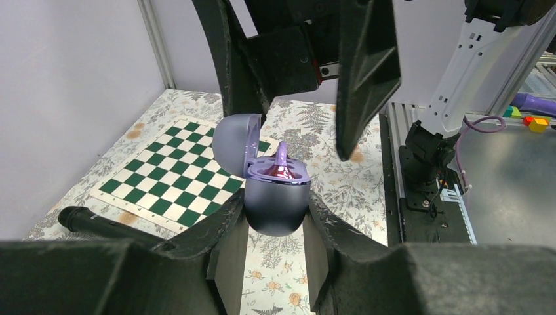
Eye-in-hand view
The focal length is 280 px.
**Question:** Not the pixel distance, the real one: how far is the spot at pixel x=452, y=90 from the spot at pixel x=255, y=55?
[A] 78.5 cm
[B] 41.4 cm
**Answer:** [B]

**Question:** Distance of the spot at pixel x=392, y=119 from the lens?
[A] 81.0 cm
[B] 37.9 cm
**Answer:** [A]

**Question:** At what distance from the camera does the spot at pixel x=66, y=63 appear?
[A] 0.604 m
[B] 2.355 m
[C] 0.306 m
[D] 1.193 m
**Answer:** [A]

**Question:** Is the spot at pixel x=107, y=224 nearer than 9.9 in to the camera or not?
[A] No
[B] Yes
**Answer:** [A]

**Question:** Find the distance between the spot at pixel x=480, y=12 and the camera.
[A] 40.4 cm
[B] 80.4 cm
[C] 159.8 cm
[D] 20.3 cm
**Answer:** [A]

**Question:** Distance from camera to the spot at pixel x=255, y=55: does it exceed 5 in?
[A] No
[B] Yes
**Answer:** [B]

